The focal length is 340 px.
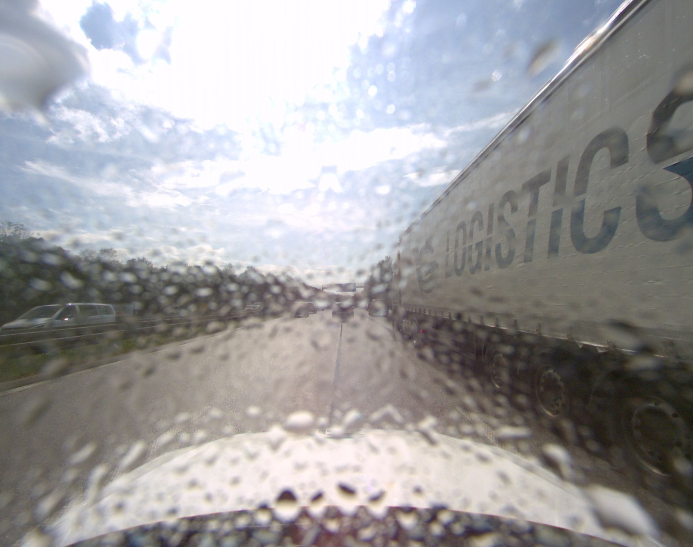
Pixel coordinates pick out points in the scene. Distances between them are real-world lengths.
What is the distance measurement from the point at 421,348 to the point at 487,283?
200 inches

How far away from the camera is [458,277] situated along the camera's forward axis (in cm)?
684

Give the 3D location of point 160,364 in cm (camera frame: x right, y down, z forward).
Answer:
(-477, 232, 836)

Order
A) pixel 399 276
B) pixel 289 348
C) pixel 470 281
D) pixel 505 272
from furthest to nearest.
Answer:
1. pixel 399 276
2. pixel 289 348
3. pixel 470 281
4. pixel 505 272

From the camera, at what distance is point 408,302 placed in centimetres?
1185

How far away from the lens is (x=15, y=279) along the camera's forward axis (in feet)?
117

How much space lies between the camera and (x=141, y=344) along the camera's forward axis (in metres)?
11.3

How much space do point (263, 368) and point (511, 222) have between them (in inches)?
231

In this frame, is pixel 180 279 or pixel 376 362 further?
pixel 180 279

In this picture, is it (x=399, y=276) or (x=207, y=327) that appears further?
(x=207, y=327)

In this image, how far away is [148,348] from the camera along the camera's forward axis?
11.5m

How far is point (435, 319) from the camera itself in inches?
321

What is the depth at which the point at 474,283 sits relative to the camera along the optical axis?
5.98 meters

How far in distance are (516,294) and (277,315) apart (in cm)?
3302

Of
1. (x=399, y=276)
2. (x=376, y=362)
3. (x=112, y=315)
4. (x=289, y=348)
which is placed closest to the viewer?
(x=376, y=362)

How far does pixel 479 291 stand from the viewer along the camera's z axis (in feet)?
19.1

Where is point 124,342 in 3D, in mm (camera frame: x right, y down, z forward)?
(-7541, 2326, 11028)

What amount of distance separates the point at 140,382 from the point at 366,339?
8867mm

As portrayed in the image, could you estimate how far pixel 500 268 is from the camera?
5045mm

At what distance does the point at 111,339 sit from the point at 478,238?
10885 millimetres

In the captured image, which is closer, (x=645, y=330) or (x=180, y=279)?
(x=645, y=330)

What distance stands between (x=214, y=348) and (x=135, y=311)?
37.9ft

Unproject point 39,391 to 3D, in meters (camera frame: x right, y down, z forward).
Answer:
(-5.37, 2.05, 5.55)
